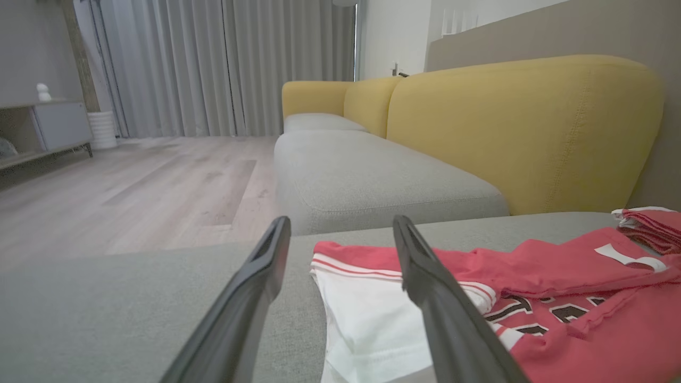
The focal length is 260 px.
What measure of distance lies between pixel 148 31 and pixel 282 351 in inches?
150.75

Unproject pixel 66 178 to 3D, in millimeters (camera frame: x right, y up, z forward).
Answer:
(-1853, 165, 1665)

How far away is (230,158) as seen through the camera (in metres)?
2.224

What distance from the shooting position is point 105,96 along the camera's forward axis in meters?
2.774

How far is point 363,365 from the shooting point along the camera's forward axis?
0.161 m

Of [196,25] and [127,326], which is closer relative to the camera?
[127,326]

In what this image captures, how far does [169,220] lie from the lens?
1162mm

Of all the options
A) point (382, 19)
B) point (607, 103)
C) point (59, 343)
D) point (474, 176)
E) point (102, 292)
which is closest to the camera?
point (59, 343)

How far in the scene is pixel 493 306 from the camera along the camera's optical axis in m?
0.212

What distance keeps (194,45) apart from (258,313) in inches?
146.25

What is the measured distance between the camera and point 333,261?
0.247 m

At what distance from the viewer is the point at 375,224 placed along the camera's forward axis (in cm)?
54.7

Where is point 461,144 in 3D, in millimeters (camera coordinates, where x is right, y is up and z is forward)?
(416, 201, 893)

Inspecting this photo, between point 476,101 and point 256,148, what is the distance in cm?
223.1

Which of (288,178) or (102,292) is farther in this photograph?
(288,178)

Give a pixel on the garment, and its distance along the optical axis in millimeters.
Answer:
(558, 276), 241 millimeters

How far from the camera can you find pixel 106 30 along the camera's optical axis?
2640mm

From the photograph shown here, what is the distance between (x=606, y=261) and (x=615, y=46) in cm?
79.7
